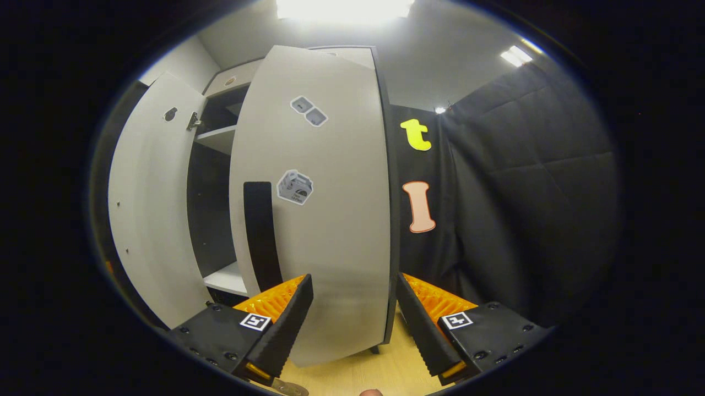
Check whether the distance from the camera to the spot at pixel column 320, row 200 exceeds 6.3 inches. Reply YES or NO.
YES.
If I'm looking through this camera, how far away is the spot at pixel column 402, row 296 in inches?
4.7
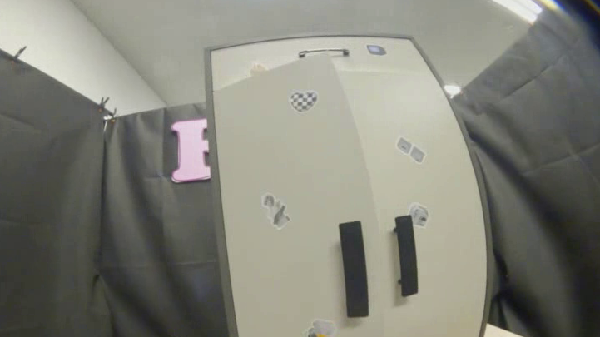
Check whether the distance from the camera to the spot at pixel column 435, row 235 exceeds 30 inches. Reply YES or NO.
NO.
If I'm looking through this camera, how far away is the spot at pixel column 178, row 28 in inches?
84.0
